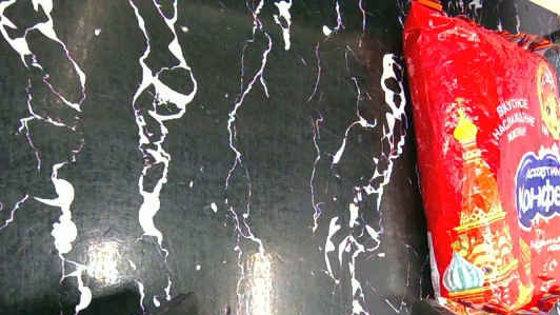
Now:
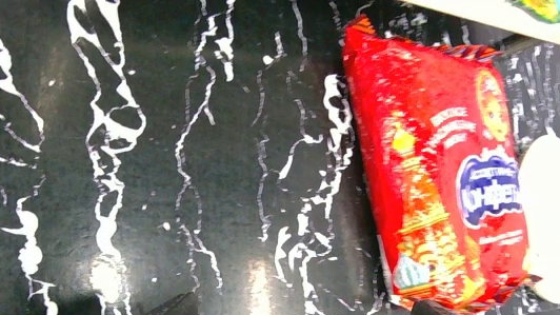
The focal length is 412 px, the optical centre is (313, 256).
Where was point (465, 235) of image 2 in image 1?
[519, 237]
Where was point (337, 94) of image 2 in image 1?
[393, 75]
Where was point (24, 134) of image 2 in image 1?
[64, 89]
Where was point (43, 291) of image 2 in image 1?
[77, 273]
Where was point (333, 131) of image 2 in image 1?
[388, 115]
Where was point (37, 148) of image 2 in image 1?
[77, 106]
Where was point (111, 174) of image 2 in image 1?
[157, 143]
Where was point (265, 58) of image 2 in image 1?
[324, 28]
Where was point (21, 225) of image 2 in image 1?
[56, 196]
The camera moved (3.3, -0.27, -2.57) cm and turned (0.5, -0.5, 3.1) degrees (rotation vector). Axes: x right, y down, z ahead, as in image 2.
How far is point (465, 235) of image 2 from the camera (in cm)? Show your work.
Same point in image 1: (519, 237)
Lens distortion: small
Without the rotation = (519, 237) rotated by (-0.5, 0.5, -3.1) degrees = (522, 229)
Shift in x = 522 - 465 = 57 px
Pixels from centre = 522 - 313 = 209 px
Depth = (focal length · move right - pixels from centre · move ahead) / shift = (412 · 3.3 - 209 · (-2.57)) / 57 = (1359.6 - (-537.13)) / 57 = 1896.73 / 57 = 33.3 cm
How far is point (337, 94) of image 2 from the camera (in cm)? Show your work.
Same point in image 1: (393, 75)
Lens distortion: small
Without the rotation = (393, 75) rotated by (-0.5, 0.5, -3.1) degrees = (387, 75)
Shift in x = 387 - 337 = 50 px
Pixels from centre = 387 - 313 = 74 px
Depth = (focal length · move right - pixels from centre · move ahead) / shift = (412 · 3.3 - 74 · (-2.57)) / 50 = (1359.6 - (-190.18)) / 50 = 1549.78 / 50 = 31.0 cm
